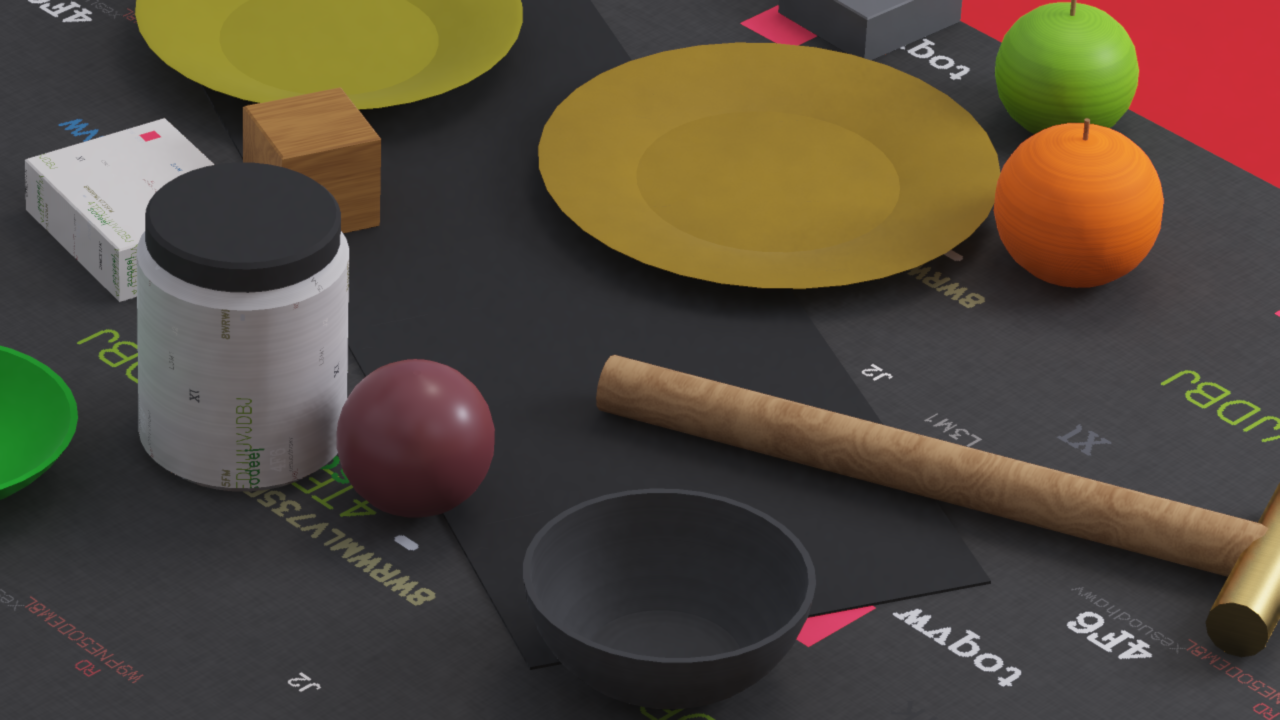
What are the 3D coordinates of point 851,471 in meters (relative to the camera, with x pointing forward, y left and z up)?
(2.329, -0.090, -0.048)

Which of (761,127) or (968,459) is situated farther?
(761,127)

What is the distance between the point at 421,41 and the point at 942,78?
0.251 meters

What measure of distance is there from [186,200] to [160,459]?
0.114 metres

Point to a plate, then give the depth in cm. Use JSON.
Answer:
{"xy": [769, 165], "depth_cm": 254.0}

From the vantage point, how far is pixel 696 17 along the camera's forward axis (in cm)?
266.1

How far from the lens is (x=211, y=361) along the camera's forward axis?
2273 millimetres

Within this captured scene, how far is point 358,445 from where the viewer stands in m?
2.269

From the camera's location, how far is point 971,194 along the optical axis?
2510mm

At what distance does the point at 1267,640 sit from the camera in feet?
7.340

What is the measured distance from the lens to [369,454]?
89.21 inches

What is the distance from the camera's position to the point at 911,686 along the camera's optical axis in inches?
87.52

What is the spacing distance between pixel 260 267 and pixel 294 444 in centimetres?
9.1

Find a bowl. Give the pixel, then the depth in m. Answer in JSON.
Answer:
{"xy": [668, 595], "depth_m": 2.250}

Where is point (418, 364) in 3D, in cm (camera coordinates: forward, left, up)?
(228.1, 9.3, -0.2)

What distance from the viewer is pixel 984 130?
8.481 feet

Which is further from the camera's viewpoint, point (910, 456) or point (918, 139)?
point (918, 139)

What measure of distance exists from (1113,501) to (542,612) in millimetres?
270
